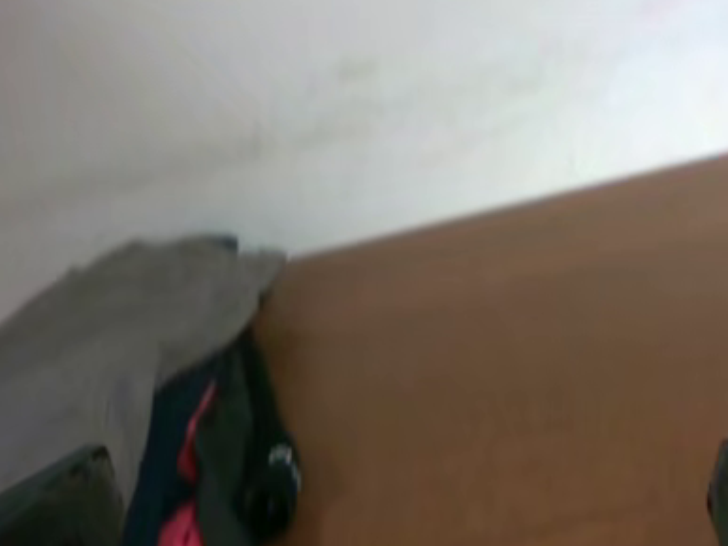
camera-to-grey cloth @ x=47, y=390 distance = 35cm
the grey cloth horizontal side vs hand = Left
